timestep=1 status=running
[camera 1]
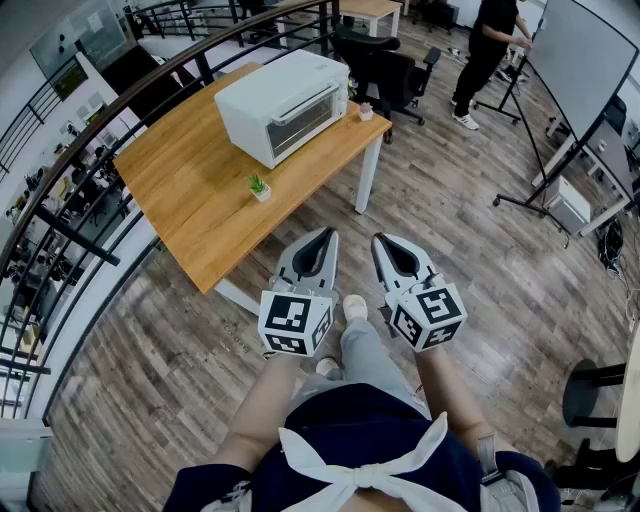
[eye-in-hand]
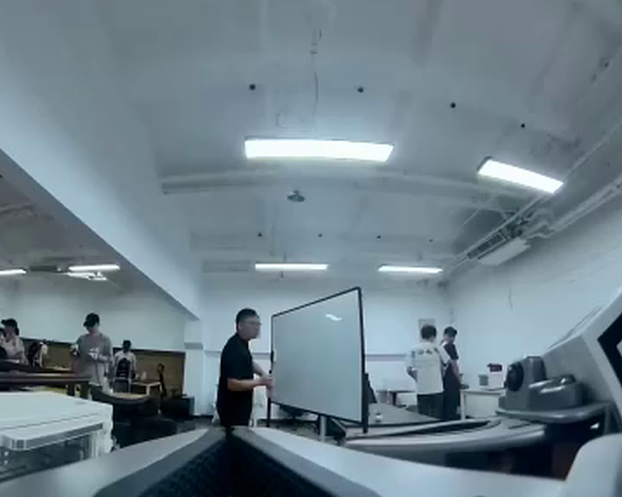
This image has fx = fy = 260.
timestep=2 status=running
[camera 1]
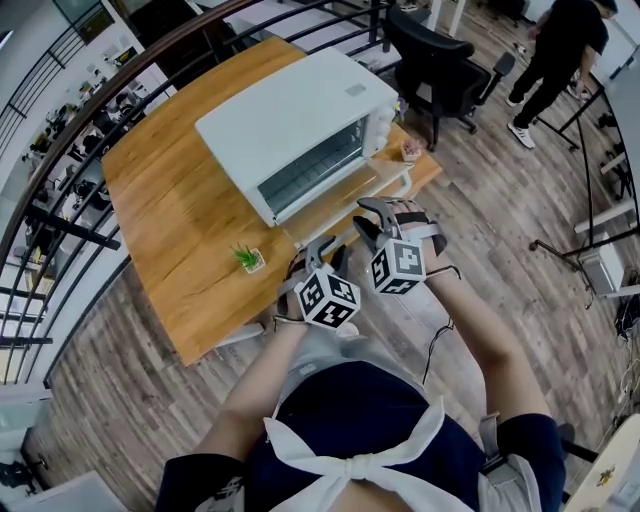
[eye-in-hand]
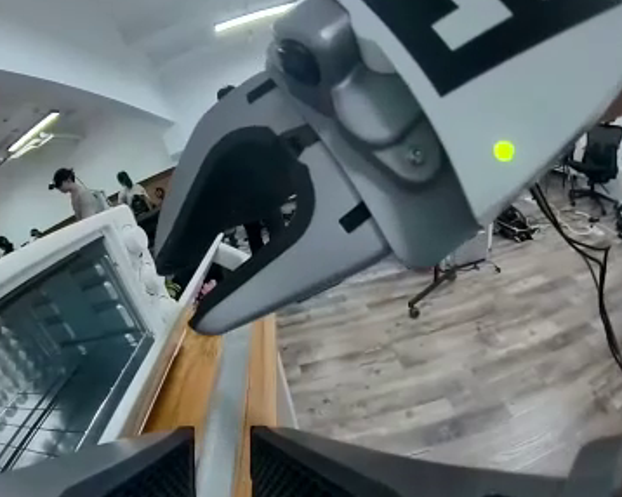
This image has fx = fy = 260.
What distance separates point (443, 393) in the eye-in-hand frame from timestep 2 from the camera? 1.01 metres
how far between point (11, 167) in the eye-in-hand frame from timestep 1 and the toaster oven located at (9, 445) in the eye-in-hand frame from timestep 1 1.54 metres
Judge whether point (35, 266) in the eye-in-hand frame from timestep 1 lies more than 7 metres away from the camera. No
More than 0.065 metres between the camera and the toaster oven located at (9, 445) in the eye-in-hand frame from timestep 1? Yes
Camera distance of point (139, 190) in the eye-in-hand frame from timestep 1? 2.41 metres
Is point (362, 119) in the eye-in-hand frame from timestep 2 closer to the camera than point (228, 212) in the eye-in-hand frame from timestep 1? Yes
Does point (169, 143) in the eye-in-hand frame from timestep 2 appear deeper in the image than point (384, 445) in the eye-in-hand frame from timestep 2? Yes
